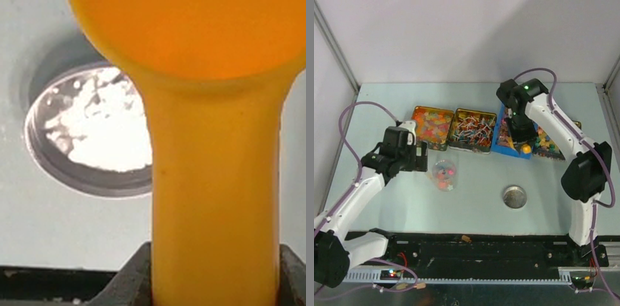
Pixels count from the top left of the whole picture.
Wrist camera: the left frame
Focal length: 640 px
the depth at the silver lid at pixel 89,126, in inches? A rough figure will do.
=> Roughly 13 in.
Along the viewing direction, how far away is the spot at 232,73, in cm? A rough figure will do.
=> Roughly 11 cm.
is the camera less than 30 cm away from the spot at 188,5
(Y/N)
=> Y.
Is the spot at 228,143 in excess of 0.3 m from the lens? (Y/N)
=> N.
